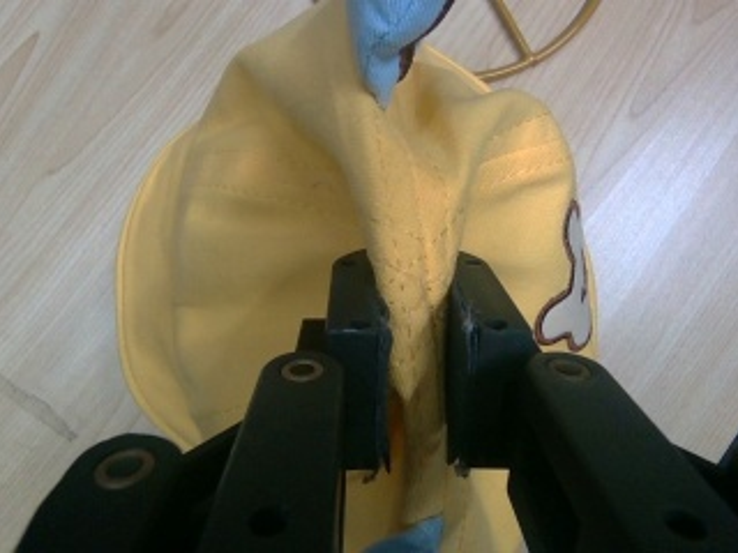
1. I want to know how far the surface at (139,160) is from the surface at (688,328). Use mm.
That's roughly 285mm.
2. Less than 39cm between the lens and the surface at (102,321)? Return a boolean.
True
